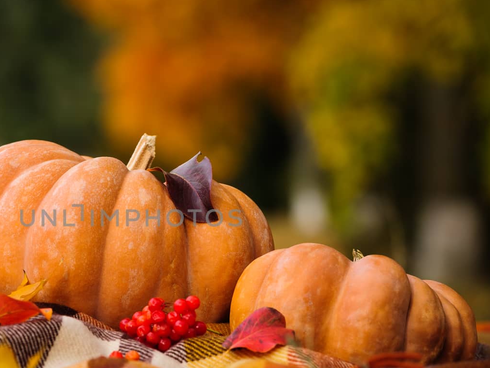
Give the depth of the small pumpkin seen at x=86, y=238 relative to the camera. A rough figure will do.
I'd say 97 cm.
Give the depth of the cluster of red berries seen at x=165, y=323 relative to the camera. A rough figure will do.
I'd say 92 cm.
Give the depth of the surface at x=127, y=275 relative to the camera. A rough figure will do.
I'd say 97 cm.
